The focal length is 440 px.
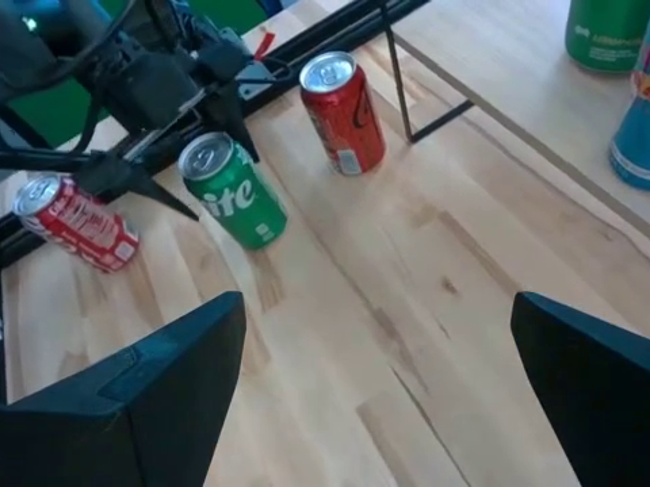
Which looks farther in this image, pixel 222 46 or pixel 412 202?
pixel 412 202

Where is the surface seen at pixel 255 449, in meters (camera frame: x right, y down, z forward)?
(-0.059, 0.175, 0.376)

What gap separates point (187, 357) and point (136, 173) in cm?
34.2

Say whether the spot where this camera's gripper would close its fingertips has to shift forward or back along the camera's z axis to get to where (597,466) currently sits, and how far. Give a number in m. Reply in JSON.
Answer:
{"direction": "back", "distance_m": 0.033}

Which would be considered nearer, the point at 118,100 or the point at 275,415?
the point at 118,100

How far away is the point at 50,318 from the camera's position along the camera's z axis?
1.740 ft

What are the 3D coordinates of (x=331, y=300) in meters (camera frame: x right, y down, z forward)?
(0.006, 0.055, 0.426)

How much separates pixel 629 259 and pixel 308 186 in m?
0.327

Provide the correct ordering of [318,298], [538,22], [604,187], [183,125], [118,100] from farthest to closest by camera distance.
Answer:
[183,125]
[318,298]
[118,100]
[538,22]
[604,187]

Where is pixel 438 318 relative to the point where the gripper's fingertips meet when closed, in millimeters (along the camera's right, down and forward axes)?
(83, 48, 275)

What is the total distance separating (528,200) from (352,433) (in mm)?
268

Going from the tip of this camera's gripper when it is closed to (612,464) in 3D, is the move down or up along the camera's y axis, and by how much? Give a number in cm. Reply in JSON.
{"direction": "down", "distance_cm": 2.0}

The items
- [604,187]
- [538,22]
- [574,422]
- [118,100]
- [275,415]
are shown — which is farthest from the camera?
[275,415]

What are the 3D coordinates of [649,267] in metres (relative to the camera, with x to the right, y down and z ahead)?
(0.269, 0.020, 0.347)

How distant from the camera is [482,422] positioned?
1.085ft

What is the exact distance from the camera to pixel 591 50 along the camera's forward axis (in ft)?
0.887

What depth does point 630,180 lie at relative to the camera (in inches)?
9.14

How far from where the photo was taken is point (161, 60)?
1.104ft

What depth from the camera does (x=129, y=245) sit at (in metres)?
0.524

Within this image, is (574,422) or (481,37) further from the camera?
(481,37)

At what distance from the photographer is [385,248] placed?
1.431 ft

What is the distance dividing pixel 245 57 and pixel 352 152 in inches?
5.39

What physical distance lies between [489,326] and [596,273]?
0.332 feet

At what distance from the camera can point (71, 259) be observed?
0.572 meters

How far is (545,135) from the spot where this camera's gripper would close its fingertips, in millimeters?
221

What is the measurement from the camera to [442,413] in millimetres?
344

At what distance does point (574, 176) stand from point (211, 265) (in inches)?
14.55
